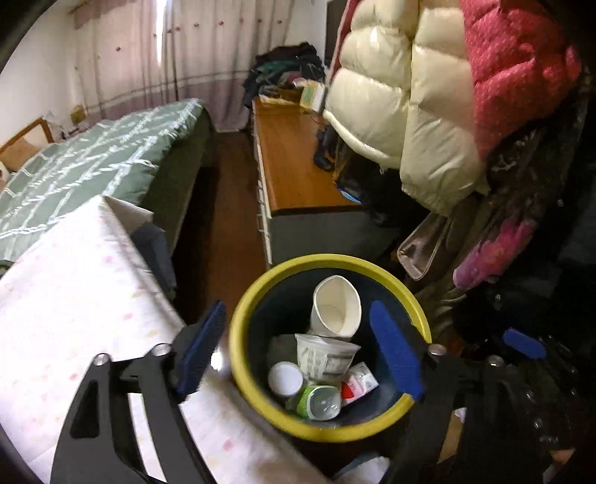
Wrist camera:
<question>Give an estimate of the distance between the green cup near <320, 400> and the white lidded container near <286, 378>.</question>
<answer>6.1cm</answer>
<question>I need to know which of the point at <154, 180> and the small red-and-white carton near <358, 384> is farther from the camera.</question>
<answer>the point at <154, 180></answer>
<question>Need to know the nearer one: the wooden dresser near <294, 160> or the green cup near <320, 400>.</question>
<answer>the green cup</answer>
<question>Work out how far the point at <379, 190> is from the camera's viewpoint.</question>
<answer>39.4cm</answer>
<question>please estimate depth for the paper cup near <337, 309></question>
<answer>30.6cm</answer>
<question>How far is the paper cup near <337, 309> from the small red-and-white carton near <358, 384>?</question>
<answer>11.6cm</answer>
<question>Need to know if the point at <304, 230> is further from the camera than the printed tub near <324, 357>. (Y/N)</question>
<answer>Y</answer>
